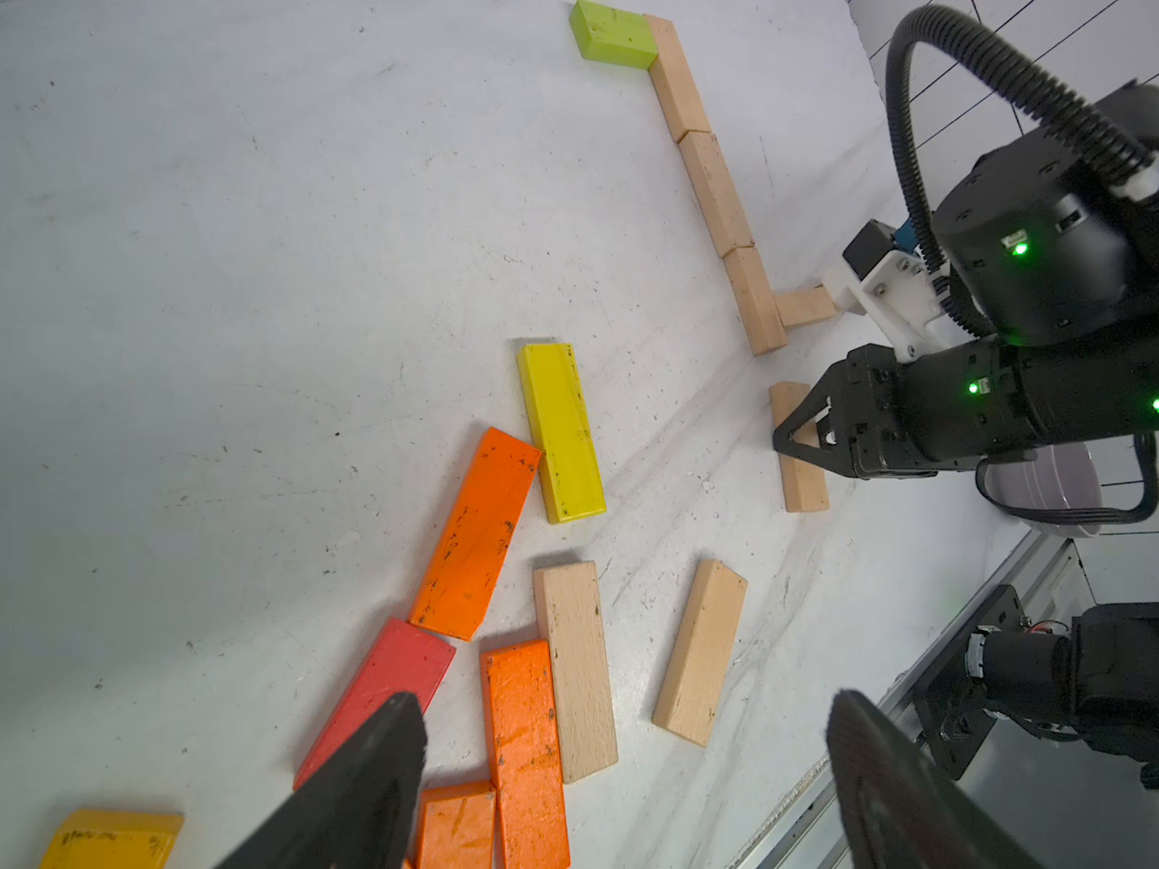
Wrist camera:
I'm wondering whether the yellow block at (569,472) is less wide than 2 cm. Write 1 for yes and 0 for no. 0
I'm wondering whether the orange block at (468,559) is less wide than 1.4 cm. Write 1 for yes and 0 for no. 0
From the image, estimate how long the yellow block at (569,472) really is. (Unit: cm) ~8.8 cm
